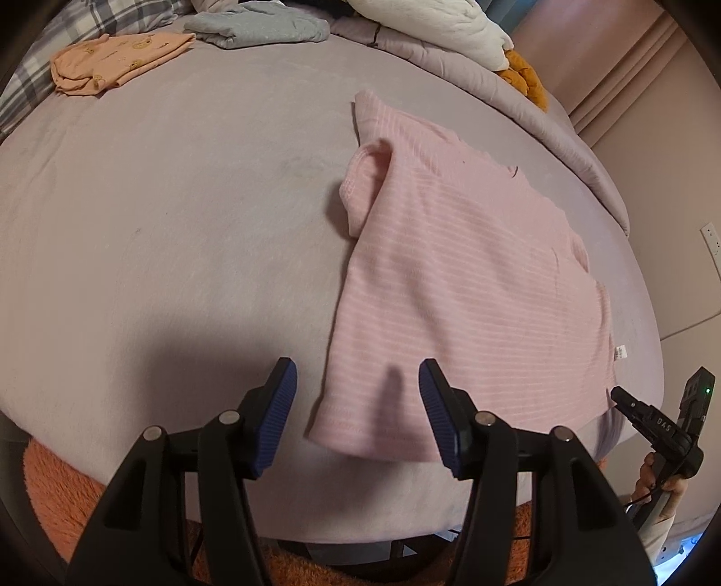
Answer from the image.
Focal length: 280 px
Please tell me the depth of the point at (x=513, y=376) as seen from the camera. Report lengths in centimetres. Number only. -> 17.2
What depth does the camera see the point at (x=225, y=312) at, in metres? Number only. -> 0.128
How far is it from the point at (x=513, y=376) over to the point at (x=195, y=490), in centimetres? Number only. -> 20.8
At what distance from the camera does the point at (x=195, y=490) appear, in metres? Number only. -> 0.086
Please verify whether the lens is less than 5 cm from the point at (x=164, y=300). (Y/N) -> N
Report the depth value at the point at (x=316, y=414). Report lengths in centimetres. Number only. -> 12.4
